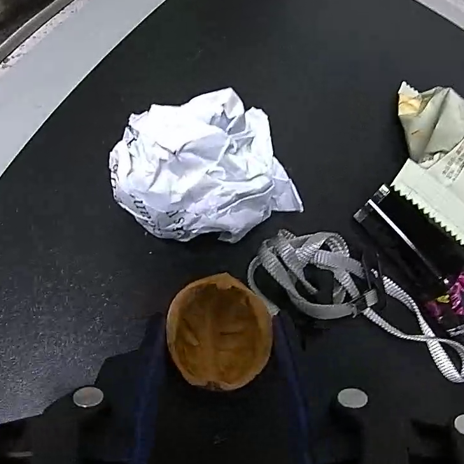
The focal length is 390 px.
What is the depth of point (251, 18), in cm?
21.6
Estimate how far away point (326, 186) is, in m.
0.170
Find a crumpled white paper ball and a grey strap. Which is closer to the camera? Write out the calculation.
Crumpled white paper ball: pixel (200, 163), depth ≈ 11.4 cm
Grey strap: pixel (335, 284), depth ≈ 15.0 cm
Compare the depths: 11.4 < 15.0
Closer to the camera: crumpled white paper ball
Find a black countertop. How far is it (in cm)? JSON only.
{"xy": [280, 27], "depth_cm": 21.7}
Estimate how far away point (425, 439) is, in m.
0.068
